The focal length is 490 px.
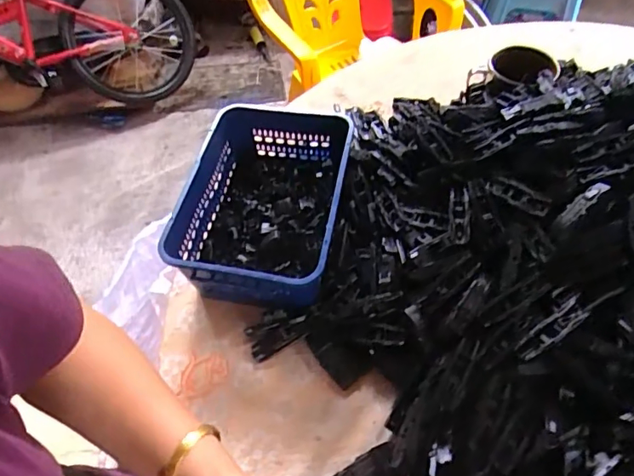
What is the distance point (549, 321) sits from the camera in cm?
46.3

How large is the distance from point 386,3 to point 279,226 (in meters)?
1.94

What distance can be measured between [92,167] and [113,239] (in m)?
0.34

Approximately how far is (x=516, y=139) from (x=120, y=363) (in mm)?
476

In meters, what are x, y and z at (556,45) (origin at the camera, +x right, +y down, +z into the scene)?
(0.449, -0.360, 0.911)

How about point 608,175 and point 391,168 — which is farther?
point 391,168

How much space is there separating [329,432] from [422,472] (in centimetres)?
9.7

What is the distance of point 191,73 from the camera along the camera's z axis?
7.219 feet

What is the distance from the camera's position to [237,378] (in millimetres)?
531

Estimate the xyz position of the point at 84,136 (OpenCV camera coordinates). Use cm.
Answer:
(-87.8, -38.3, 187.3)

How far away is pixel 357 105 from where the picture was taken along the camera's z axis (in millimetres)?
792

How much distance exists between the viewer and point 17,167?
1753 millimetres

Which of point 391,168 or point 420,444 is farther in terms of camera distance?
point 391,168

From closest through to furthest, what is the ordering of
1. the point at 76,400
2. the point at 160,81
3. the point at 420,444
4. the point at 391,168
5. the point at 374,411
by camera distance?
the point at 76,400 < the point at 420,444 < the point at 374,411 < the point at 391,168 < the point at 160,81

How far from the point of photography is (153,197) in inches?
68.81

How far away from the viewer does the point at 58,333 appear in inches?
12.15

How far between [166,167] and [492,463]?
160.0 cm

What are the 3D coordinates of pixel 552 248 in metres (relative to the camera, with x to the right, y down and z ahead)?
(0.235, 0.010, 0.488)

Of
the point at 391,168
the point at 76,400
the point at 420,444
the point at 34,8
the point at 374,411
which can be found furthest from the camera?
the point at 34,8

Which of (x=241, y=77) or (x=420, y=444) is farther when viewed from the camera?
(x=241, y=77)

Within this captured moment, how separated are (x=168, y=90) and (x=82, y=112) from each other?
0.35 m

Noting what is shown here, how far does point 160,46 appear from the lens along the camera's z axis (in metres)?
2.01

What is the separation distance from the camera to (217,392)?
0.52 meters
